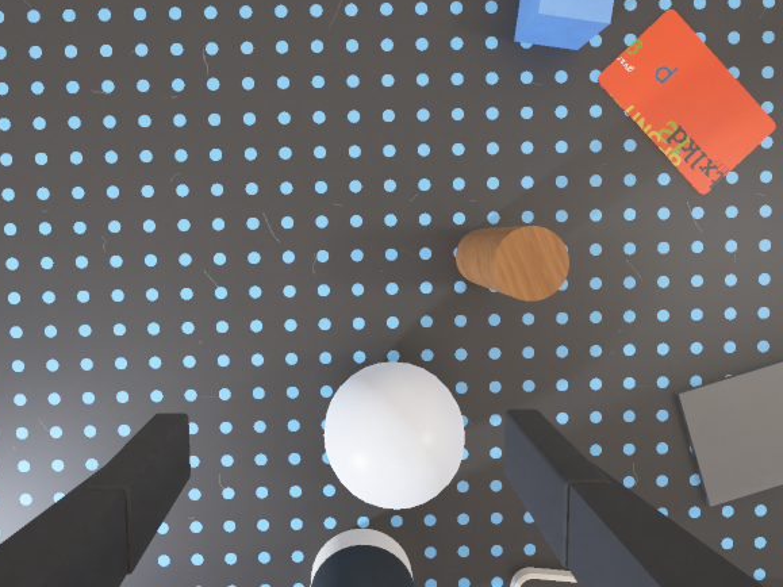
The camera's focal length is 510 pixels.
(1) The ball at pixel (394, 434), the cylinder at pixel (514, 261): which is nearer to the fingertips?
Solution: ball
(2) Move the jaws to point at the card at pixel (686, 102): how far each way? (Unit: m)
Solution: right: 0.181, up: 0.119
(3) What is the two-direction offset between the gripper axis and the spot at pixel (513, 10)? (Unit: m)
Solution: right: 0.088, up: 0.167
(4) How far left or right of the fingertips is the tile at pixel (736, 432)? (Unit: m)
Solution: right: 0.213
(5) How far must I translate sideways so my jaws align with the spot at pixel (702, 533)? (Unit: m)
Solution: right: 0.198
